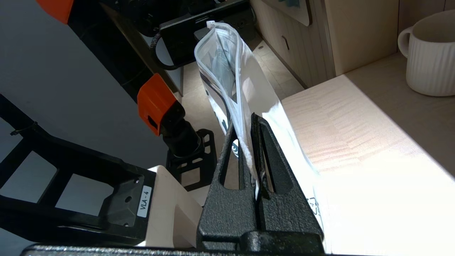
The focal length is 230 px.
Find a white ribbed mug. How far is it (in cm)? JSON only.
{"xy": [428, 52], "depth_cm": 31.9}
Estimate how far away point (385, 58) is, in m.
0.465
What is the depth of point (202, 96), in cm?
240.7
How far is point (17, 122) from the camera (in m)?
0.227
